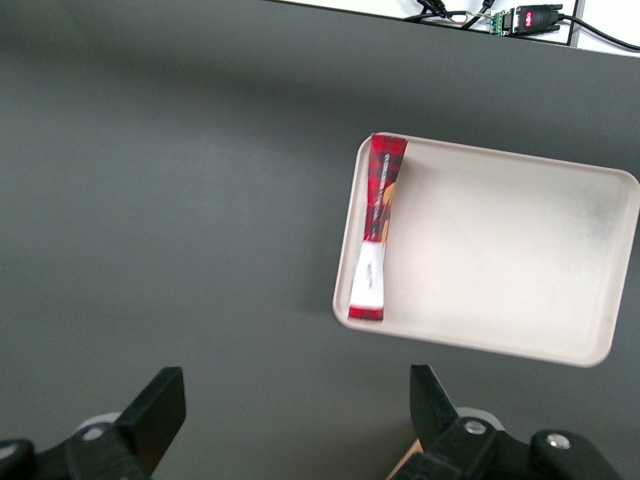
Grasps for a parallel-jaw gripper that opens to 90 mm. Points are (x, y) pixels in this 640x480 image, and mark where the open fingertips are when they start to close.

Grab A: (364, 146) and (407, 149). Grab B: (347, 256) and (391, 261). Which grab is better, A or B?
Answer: B

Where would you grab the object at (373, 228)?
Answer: [[354, 226], [395, 231]]

